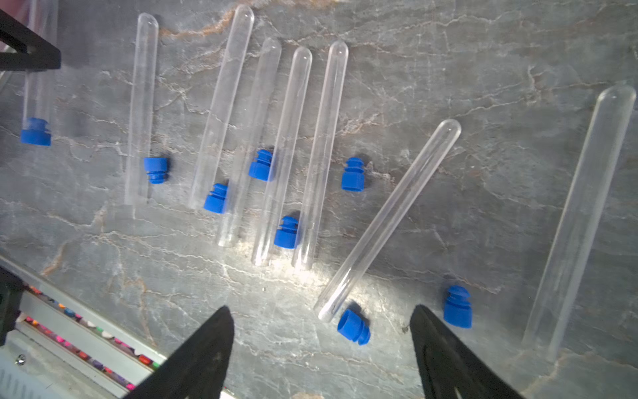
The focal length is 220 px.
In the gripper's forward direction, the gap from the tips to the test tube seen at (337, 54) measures 5 in.
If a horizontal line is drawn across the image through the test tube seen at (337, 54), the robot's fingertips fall below it.
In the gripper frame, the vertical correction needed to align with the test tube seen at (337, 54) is 4 in up.
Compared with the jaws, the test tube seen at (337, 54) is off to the right.
